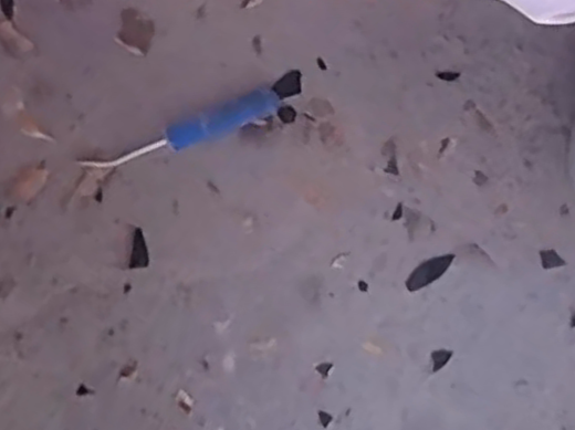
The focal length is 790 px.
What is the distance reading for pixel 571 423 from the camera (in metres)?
0.665

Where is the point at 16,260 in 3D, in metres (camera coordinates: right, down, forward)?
(-0.236, 0.039, 0.711)

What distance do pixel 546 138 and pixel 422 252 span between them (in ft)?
0.499

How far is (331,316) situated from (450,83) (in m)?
0.237

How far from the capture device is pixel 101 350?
69.2 cm

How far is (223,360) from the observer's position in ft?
2.252

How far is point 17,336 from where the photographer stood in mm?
701

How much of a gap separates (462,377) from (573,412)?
99mm

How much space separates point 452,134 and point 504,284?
0.141 m

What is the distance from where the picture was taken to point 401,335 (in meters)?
0.682

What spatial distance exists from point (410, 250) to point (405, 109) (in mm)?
128

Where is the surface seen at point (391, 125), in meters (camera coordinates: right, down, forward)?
(0.094, -0.081, 0.709)

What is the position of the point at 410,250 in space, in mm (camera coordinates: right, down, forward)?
(108, 31, 691)

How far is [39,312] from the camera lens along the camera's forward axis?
2.304 ft

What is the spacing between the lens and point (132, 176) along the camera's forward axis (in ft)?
2.353

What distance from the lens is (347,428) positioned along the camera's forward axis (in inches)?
26.57

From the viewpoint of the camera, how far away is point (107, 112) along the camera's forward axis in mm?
722

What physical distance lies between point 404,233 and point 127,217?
24.4cm
